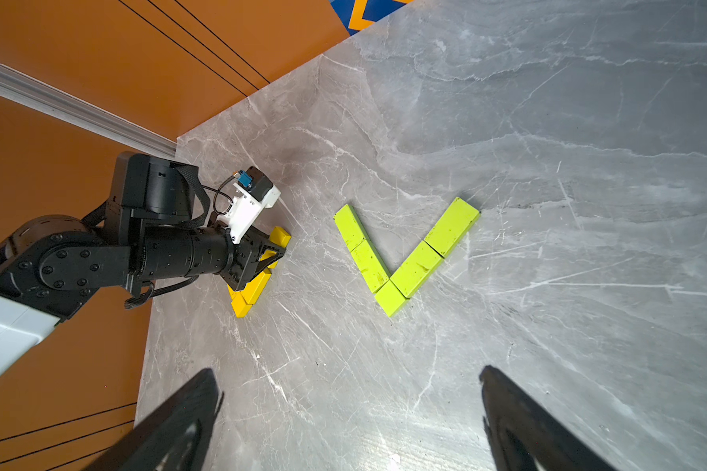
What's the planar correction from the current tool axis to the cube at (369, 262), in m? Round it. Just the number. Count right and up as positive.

(0.02, -0.10)

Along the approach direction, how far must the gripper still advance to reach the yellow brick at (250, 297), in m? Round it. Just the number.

0.30

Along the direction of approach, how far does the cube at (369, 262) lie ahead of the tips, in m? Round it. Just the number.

0.23

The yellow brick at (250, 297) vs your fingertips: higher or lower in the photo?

higher

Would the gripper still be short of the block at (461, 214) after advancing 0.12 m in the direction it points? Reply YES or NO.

YES

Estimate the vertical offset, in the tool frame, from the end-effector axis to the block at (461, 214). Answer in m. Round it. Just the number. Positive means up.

-0.03

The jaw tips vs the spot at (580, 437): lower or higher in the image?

higher

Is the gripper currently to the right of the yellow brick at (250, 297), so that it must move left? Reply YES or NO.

YES

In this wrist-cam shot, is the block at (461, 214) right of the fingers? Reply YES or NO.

YES

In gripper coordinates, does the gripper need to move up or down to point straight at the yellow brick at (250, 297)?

down

